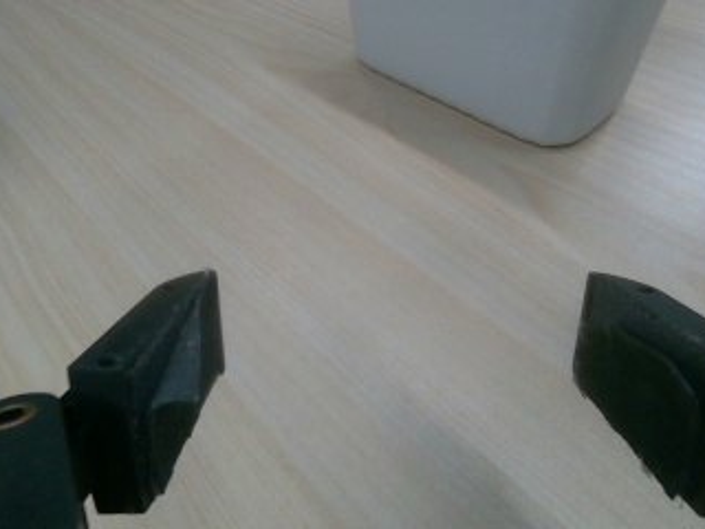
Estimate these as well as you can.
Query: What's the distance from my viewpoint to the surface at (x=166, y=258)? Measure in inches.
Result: Roughly 7.9 inches.
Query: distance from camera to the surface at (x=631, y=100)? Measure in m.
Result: Roughly 0.240 meters.
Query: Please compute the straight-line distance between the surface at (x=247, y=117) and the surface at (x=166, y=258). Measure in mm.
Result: Roughly 96 millimeters.
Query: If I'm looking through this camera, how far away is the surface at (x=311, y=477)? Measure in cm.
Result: Roughly 14.5 centimeters.
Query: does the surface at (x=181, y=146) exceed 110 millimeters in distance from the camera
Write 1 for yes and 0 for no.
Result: 1
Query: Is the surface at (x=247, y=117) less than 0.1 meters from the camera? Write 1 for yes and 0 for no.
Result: 0
